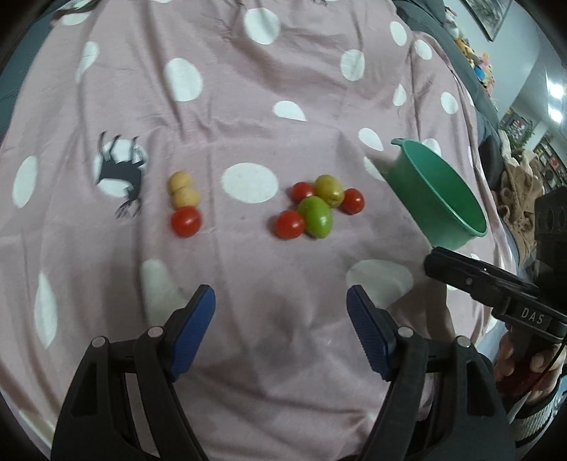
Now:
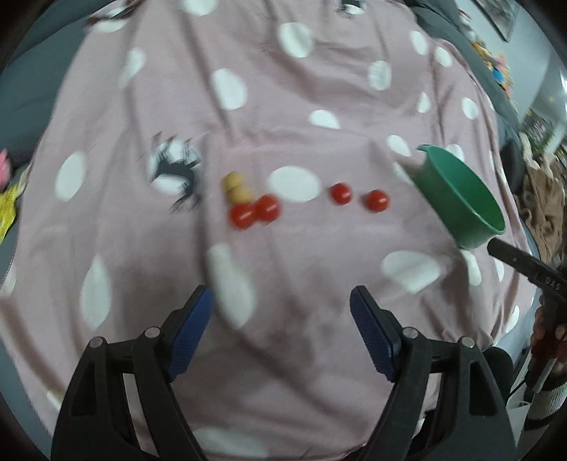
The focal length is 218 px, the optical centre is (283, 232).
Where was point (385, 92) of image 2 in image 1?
[358, 82]
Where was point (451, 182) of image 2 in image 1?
[426, 178]
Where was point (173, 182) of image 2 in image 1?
[118, 184]
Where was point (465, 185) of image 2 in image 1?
[441, 182]
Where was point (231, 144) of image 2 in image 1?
[182, 140]
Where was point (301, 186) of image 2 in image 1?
[256, 185]
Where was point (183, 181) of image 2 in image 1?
[126, 184]
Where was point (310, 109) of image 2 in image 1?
[274, 99]
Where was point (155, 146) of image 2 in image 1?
[100, 146]
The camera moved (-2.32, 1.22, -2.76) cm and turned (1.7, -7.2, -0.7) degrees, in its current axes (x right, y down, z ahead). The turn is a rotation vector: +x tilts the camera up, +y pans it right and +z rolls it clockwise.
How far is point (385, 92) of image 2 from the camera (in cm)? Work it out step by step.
Same point in image 1: (358, 82)
Lens distortion: too large to triangulate
Depth: about 37.5 cm
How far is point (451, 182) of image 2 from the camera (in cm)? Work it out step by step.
Same point in image 1: (426, 178)
Lens distortion: too large to triangulate
Depth: about 35.3 cm
